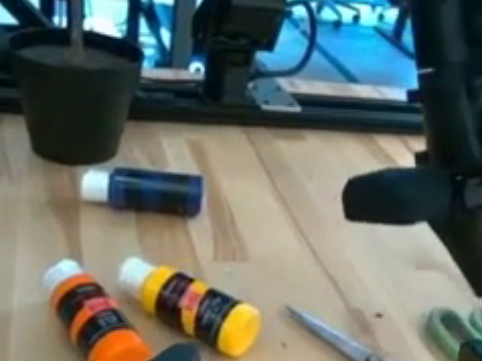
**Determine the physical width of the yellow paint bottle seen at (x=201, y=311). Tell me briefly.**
Around 3.2 cm across.

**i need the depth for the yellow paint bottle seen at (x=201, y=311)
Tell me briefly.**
41.7 cm or so.

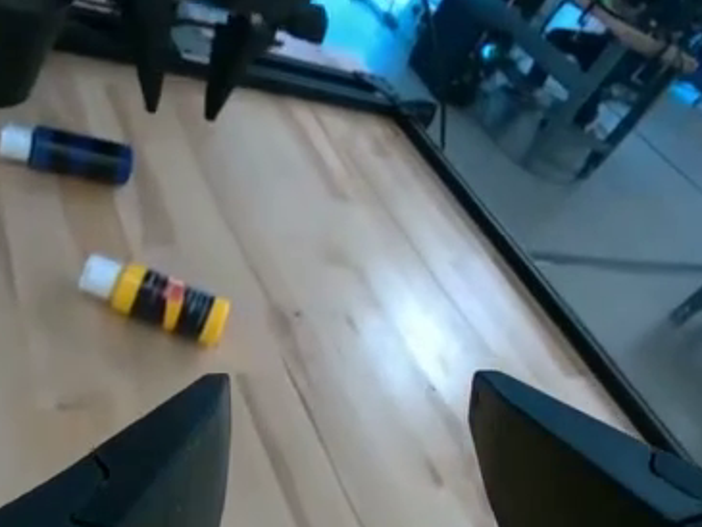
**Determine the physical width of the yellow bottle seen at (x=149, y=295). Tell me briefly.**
Around 3.2 cm across.

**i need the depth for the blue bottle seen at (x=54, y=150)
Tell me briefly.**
48.4 cm or so.

